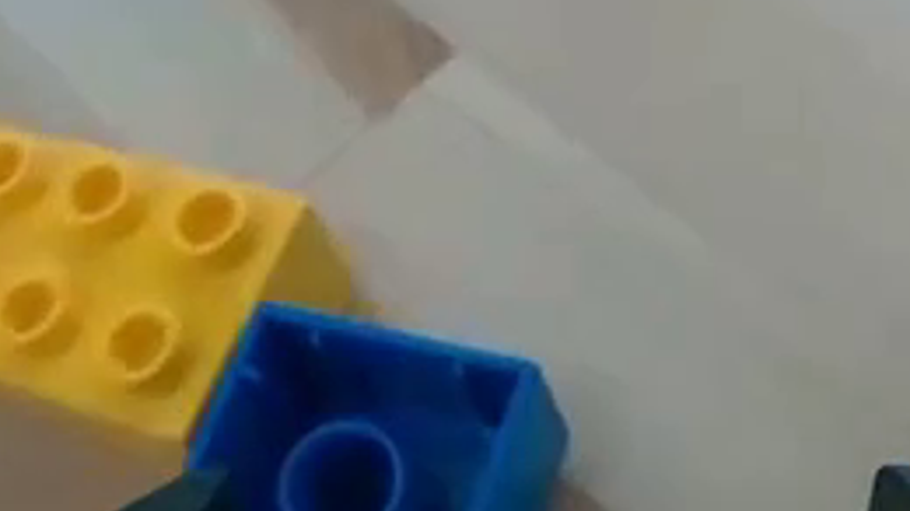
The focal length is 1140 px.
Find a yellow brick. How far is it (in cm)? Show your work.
Location: (68, 264)
Opposite edges: (49, 398), (114, 150)
Size in pixels = √((114 - 49)² + (398 - 150)²) = 256 px
Real size ≈ 3.0 cm
Depth = focal length × real size / size in pixels = 1140 × 3.0 / 256 = 13.4 cm
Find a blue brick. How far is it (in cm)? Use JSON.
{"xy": [379, 432], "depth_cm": 11.3}
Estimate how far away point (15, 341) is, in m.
0.128
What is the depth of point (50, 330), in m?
0.127
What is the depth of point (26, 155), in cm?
13.8
